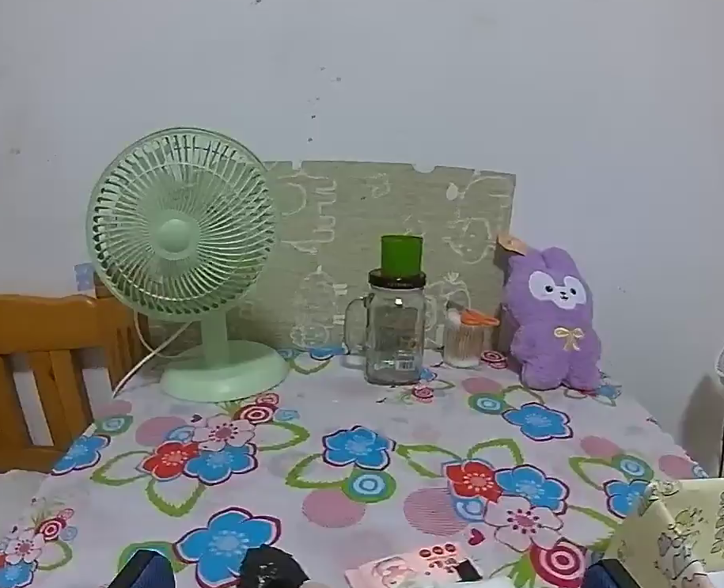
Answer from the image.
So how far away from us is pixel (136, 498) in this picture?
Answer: About 37.0 cm.
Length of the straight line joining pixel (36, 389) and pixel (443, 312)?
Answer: About 71.4 cm.
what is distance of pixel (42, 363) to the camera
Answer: About 69.4 cm.
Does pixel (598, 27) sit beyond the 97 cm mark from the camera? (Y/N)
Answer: N.
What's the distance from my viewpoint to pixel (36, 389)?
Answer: About 71.9 cm.
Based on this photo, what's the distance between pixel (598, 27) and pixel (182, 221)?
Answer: About 68.5 cm.
